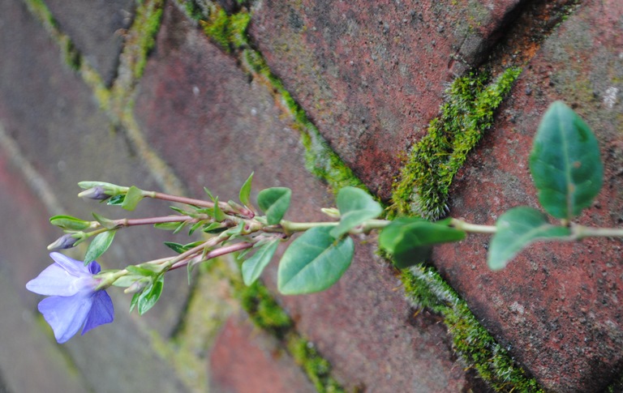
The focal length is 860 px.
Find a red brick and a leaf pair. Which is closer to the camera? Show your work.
Red brick: pixel (269, 146), depth ~ 40.7 cm
Leaf pair: pixel (552, 182), depth ~ 26.9 cm
Comparison: 26.9 < 40.7
Closer to the camera: leaf pair
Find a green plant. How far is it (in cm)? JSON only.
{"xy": [352, 215], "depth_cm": 28.8}
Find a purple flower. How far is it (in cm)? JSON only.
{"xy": [71, 296], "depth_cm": 31.5}
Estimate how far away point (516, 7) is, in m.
0.324
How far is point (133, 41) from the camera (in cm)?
44.8
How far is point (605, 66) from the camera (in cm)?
31.0
